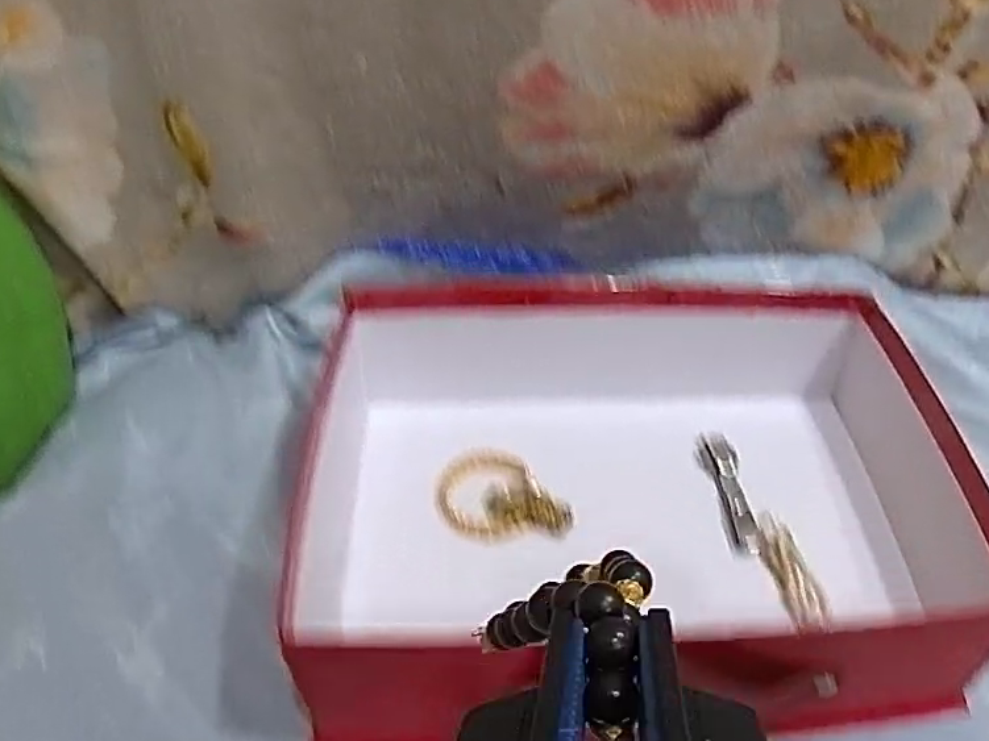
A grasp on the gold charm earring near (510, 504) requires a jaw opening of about 6.7cm.
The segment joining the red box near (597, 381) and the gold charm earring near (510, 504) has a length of 10.8cm.
